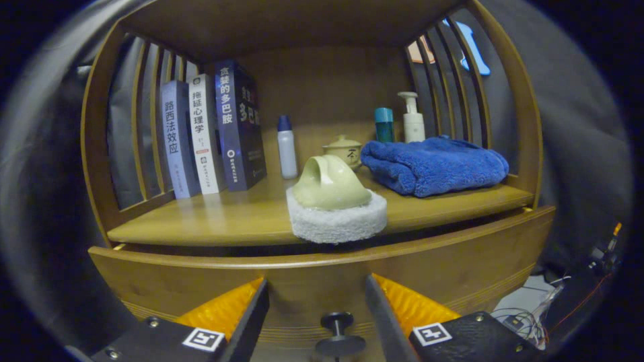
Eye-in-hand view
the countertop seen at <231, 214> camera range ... 23.3 centimetres
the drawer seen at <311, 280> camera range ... 13.7 centimetres
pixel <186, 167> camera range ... 33.4 centimetres
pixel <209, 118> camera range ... 33.4 centimetres
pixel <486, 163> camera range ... 22.3 centimetres
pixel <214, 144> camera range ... 34.8 centimetres
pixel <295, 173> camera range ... 42.1 centimetres
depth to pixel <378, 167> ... 29.8 centimetres
